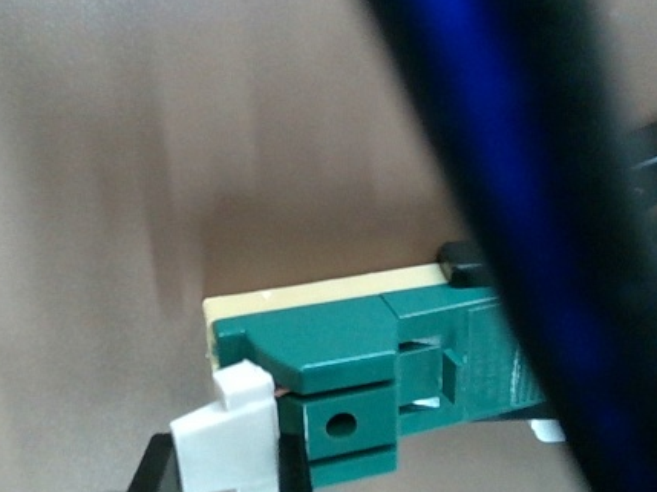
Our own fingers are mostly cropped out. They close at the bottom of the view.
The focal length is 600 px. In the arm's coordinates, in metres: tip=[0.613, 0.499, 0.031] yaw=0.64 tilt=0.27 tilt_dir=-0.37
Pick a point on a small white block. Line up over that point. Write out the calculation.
Small white block: pixel (225, 434)
Spot straight below the gripper: (226, 472)
Error right in the image ≈ 0.001 m
Error up in the image ≈ 0.019 m
Image right, in the arm's axes = (cos(yaw), sin(yaw)) = (cos(0.64), sin(0.64)) = (0.802, 0.597)
Image up, in the arm's axes = (-sin(yaw), cos(yaw)) = (-0.597, 0.802)
Move = error right × image right + error up × image up = 0.001 × (0.802, 0.597) + 0.019 × (-0.597, 0.802) = (-0.011, 0.016) m
New position = tip + move = (0.613, 0.499) + (-0.011, 0.016) = (0.602, 0.515) m
Distance to move = √((-0.011)² + 0.016²) = 0.019 m
Already lined up (within 0.02 m)? 0.019 < 0.02, so yes
